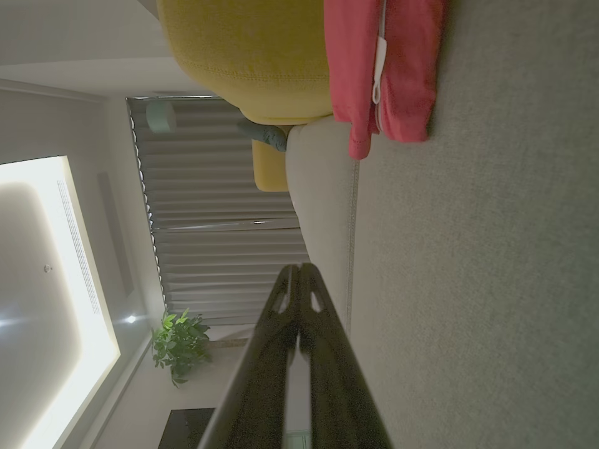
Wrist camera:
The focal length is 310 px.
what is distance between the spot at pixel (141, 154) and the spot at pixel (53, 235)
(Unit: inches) 58.4
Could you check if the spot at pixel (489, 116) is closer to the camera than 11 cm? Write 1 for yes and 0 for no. 0
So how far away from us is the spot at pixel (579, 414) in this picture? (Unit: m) 0.112
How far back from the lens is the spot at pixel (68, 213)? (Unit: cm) 276.6
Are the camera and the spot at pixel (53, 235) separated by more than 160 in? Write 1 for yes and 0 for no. 0
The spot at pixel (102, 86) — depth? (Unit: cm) 265.3
